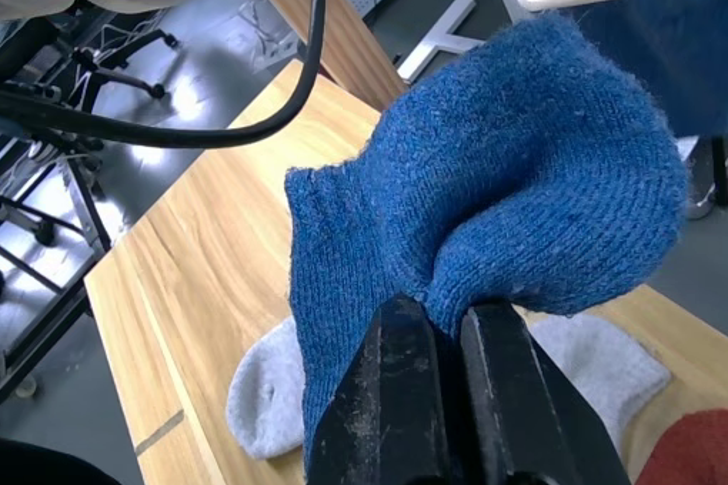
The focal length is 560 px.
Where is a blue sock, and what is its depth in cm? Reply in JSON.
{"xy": [523, 179], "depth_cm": 9.5}
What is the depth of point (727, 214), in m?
0.918
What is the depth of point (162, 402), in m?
0.388
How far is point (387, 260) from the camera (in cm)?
10.6
